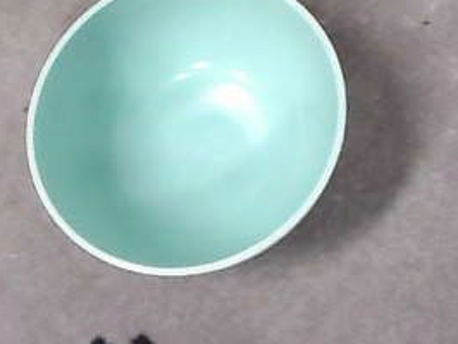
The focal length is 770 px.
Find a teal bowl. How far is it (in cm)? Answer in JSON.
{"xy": [185, 114], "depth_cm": 34.0}
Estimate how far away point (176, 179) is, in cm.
33.4
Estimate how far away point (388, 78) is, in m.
0.32
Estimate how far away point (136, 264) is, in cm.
28.9
